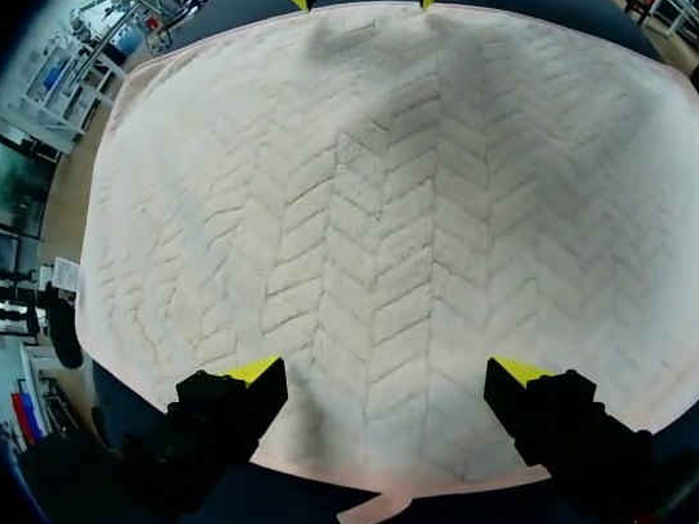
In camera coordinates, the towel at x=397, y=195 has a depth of 12.9 centimetres.
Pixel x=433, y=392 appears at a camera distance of 11.3 centimetres.
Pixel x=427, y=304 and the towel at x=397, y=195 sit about 5.4 centimetres from each other.
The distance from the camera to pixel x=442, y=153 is 12.7 centimetres.
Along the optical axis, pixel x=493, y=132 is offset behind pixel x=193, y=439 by 7.2 centimetres.
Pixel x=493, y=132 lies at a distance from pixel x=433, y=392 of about 13.8 centimetres.
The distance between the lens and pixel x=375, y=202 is 13.0 centimetres.
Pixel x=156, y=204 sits 16.1 centimetres from the camera.
